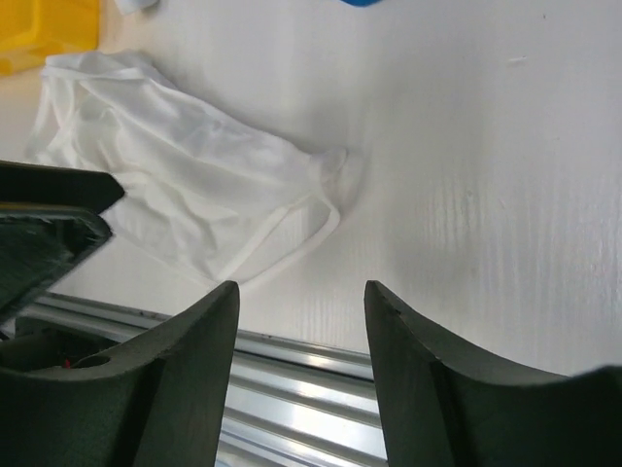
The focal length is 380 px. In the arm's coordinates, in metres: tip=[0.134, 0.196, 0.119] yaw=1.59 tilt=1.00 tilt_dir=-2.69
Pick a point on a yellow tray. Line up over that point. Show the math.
Yellow tray: at (37, 28)
Spot straight below the gripper: (396, 268)
Gap right in the image ≈ -0.310 m
Gap up in the image ≈ 0.203 m
Image right, in the arm's axes = (cos(yaw), sin(yaw)) = (cos(1.59), sin(1.59)) = (-0.019, 1.000)
Image up, in the arm's axes = (-sin(yaw), cos(yaw)) = (-1.000, -0.019)
Move = gap right * image right + gap up * image up = -0.310 * (-0.019, 1.000) + 0.203 * (-1.000, -0.019) = (-0.197, -0.314) m
Target = tip + move = (0.134, 0.196) + (-0.197, -0.314) = (-0.063, -0.118) m
Length of the move = sqrt((-0.197)^2 + (-0.314)^2) = 0.371 m
Lined up before moving (within 0.02 m)? 0.371 >= 0.02, so no
